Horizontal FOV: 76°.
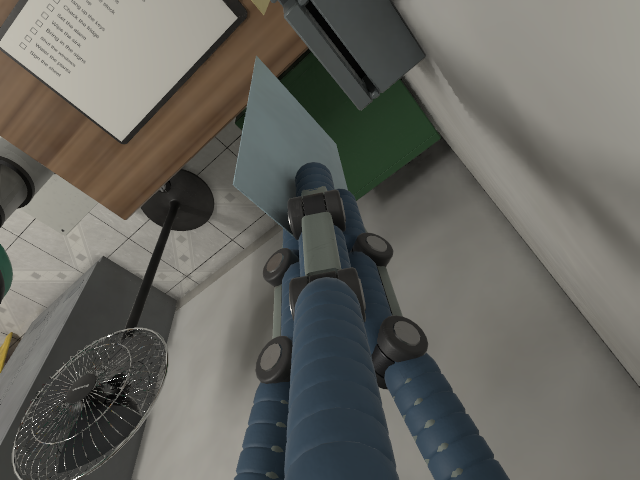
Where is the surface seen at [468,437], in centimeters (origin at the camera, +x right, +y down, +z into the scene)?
(3.6, 4.8, 10.0)

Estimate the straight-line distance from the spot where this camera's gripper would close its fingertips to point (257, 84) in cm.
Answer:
9.0

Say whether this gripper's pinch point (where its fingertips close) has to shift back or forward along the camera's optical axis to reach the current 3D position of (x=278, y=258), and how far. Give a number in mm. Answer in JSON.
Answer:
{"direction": "back", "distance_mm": 22}

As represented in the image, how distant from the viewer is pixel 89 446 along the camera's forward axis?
90.9 centimetres

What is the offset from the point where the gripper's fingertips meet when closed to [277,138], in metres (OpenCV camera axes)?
(-0.020, -0.035, 0.018)

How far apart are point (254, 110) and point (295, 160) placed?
0.097 ft

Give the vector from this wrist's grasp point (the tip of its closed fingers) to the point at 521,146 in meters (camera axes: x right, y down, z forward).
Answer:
(0.114, -0.040, 0.056)

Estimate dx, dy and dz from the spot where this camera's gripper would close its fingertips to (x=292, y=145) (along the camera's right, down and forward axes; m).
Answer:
(-0.014, -0.035, 0.031)

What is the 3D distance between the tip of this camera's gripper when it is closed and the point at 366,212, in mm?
1347

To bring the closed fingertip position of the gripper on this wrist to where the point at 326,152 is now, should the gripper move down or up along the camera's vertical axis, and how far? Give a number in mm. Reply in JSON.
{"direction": "up", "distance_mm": 42}

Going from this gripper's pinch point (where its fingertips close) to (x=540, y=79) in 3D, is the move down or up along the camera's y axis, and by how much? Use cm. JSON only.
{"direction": "up", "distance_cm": 3.8}

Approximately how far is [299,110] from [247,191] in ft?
0.479

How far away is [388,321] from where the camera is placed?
0.121 m

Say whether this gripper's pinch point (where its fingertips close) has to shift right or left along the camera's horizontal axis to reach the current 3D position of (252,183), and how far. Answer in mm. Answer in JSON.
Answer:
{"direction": "left", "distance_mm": 23}

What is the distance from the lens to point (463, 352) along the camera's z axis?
920 mm

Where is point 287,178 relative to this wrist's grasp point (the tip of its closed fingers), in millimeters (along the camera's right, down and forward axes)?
(-13, -13, -2)

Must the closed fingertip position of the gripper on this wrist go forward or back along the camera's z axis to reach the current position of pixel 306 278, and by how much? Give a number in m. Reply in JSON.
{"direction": "back", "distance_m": 0.069}

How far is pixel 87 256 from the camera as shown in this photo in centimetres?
198.0

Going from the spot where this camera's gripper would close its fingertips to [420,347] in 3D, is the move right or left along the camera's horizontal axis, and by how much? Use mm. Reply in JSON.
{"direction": "right", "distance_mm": 29}
